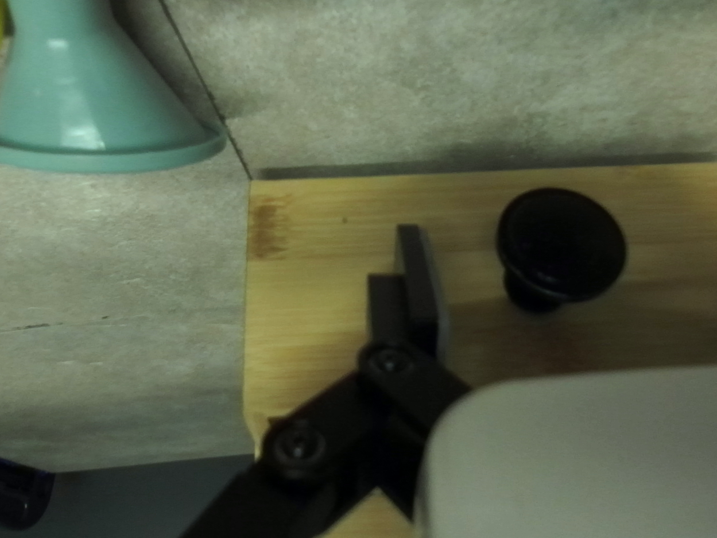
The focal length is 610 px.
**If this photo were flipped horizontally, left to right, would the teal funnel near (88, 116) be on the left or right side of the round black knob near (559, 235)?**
right

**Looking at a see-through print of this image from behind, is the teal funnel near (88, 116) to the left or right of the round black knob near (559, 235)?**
right

